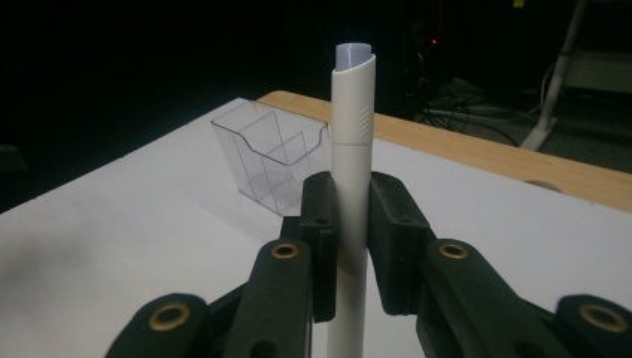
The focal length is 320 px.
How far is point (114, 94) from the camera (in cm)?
100.9
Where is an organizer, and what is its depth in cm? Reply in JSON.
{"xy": [272, 160], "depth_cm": 31.4}
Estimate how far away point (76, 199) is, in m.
0.460
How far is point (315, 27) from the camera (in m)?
1.497
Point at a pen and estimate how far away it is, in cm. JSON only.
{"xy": [351, 172], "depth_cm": 9.3}
